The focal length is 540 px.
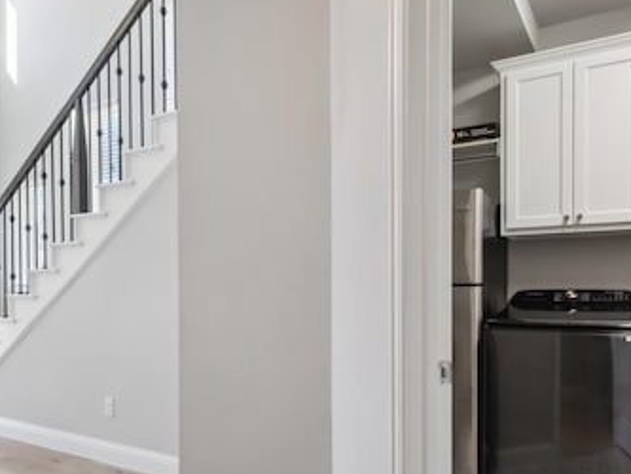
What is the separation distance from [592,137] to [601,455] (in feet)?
5.04

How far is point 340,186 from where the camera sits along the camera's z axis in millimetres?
1855

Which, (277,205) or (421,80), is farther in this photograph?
(277,205)

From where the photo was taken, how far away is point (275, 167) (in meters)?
2.07

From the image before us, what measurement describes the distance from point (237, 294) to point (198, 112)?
785mm

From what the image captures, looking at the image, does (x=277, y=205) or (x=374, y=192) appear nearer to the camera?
(x=374, y=192)

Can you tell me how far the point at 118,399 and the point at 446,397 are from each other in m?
2.50

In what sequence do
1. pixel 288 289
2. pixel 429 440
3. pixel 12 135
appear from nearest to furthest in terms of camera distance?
pixel 429 440, pixel 288 289, pixel 12 135

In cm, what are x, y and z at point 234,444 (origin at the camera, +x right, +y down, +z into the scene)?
(-33, 83, 206)

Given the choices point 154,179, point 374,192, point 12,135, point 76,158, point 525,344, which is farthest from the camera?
point 12,135

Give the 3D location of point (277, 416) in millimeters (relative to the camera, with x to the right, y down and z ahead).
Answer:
(-145, 682, 1973)

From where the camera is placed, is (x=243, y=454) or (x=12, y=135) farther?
(x=12, y=135)

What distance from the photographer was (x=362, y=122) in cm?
164

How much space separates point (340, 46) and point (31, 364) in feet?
10.5

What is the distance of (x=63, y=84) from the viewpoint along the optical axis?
5.97m

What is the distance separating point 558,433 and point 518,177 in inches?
52.5

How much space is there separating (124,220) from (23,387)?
1.56 metres

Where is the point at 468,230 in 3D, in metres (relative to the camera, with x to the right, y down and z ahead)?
(0.76, -0.02, 2.70)

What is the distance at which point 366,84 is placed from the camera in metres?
1.64

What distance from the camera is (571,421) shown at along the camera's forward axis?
7.73ft

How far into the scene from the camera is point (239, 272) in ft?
6.93

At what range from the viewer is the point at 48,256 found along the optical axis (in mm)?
3754

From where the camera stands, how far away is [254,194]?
6.91ft
